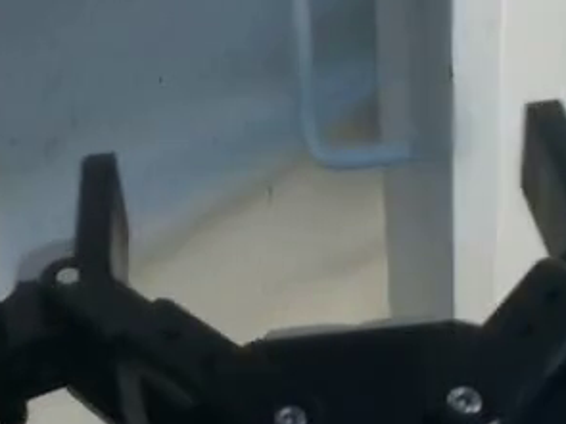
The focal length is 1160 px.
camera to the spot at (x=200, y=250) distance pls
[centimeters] 56.4 centimeters.
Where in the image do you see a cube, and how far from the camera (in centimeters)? I don't see the cube anywhere in the frame.
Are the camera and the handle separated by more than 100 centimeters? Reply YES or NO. NO.
